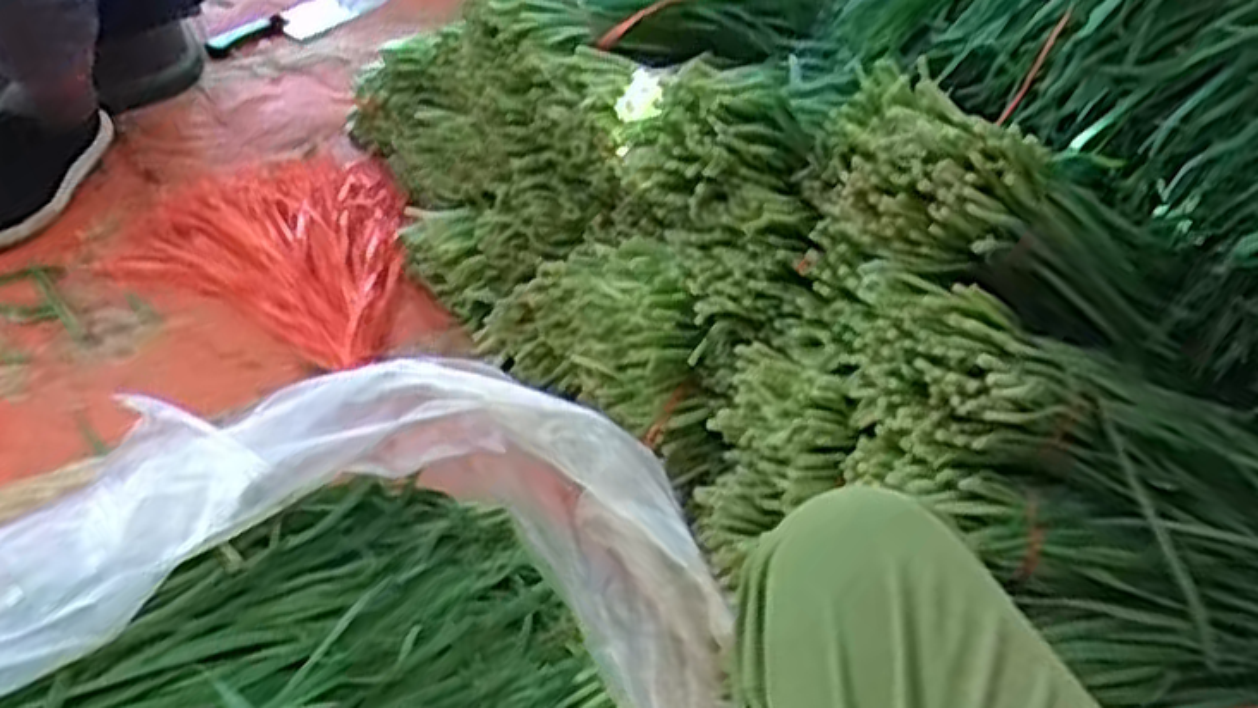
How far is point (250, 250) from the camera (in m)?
1.184
